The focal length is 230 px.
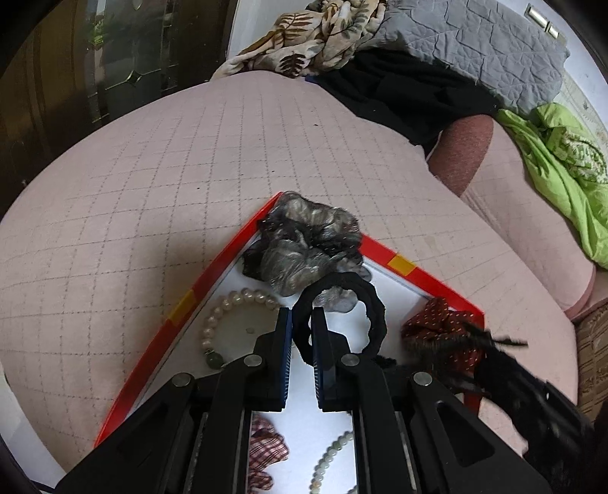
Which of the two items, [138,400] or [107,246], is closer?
[138,400]

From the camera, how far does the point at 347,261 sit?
0.172 m

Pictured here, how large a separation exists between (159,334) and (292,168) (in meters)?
0.244

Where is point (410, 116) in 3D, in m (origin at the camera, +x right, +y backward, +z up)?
(0.258, -0.446, 0.329)

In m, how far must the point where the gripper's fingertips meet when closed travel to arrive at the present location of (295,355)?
0.046

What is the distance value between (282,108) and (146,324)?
414 millimetres

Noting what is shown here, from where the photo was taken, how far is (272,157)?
28.9cm

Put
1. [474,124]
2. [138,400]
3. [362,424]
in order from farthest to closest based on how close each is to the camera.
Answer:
[474,124] > [138,400] > [362,424]

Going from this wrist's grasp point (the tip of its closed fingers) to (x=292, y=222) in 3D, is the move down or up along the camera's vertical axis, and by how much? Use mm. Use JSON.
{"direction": "up", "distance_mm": 58}

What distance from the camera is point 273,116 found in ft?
1.162

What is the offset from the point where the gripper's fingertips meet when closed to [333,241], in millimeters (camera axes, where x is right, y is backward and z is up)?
(24, -46, 44)

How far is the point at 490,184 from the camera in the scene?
390 mm

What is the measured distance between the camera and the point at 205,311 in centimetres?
15.6

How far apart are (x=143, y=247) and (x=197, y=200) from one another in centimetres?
7.4

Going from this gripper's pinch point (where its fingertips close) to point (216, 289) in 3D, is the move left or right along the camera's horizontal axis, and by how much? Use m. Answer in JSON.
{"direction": "left", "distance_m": 0.065}

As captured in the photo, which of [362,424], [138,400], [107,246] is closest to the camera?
[362,424]

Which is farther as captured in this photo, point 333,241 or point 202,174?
point 202,174

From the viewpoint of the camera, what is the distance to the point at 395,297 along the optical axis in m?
0.211

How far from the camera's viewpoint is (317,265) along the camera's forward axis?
0.150 metres

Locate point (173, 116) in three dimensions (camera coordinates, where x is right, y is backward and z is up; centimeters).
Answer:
(-22.0, -30.3, 23.4)

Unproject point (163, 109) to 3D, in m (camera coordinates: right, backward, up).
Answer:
(-0.260, -0.315, 0.270)

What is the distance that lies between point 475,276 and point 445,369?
0.234 metres

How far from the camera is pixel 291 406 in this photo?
134mm

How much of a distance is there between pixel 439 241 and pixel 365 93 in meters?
0.397

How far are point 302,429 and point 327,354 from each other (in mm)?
92

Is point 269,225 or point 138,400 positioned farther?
point 269,225

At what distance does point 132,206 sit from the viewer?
7.51 inches
